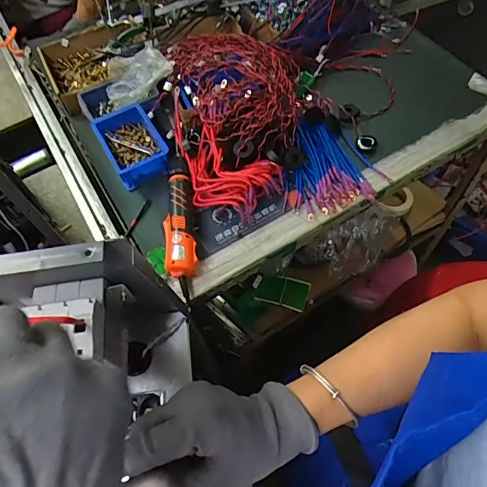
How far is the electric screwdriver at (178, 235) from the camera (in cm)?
68.6
